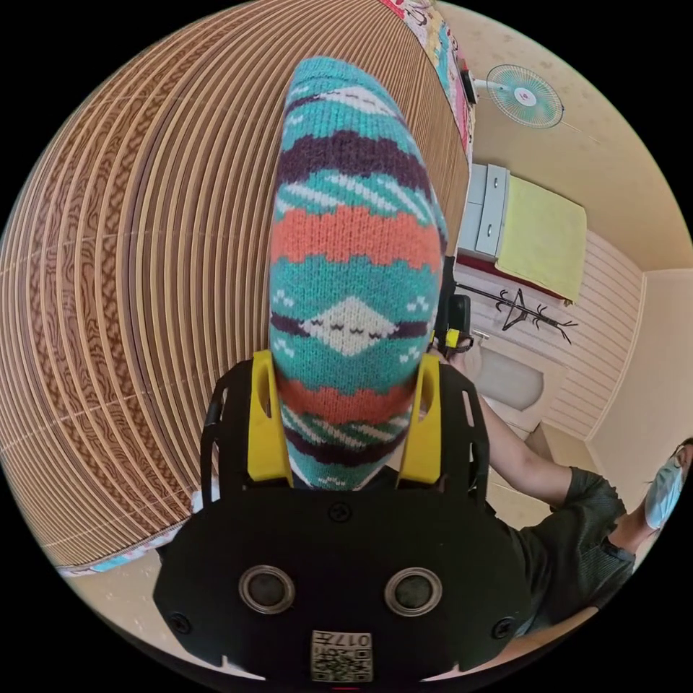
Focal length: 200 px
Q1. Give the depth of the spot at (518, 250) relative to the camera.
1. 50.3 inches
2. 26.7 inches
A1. 1

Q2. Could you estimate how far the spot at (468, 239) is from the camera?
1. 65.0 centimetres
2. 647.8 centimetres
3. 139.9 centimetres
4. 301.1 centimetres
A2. 3

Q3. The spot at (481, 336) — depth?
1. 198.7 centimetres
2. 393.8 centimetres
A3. 1

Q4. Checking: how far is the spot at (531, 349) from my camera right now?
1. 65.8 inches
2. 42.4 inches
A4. 1

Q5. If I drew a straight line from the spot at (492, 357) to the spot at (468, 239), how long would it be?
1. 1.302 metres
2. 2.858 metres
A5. 1

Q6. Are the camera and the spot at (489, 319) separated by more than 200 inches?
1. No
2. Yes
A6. 1

